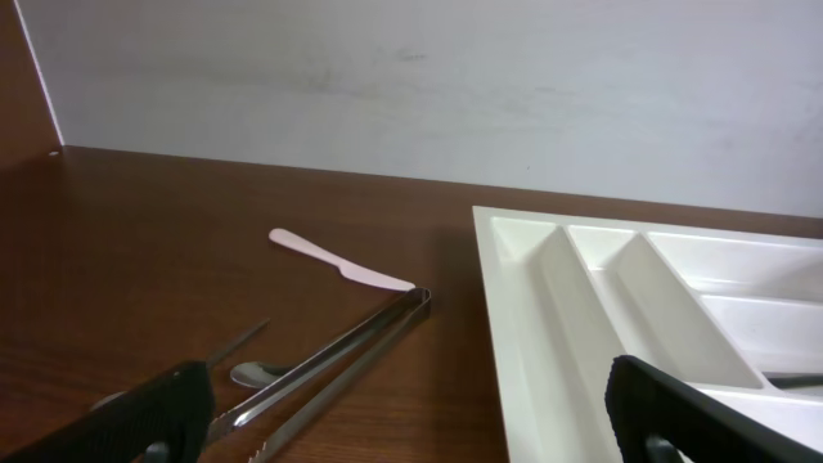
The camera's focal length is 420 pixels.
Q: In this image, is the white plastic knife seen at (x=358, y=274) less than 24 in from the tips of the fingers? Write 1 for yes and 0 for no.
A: 1
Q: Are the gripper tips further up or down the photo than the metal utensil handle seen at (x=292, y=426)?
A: up
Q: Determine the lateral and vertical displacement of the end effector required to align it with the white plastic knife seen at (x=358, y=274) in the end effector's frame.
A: left: 2.1 in / down: 5.7 in
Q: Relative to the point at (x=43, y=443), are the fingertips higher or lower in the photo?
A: higher
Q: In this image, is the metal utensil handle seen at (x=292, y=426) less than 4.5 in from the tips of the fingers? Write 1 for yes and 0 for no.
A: 0
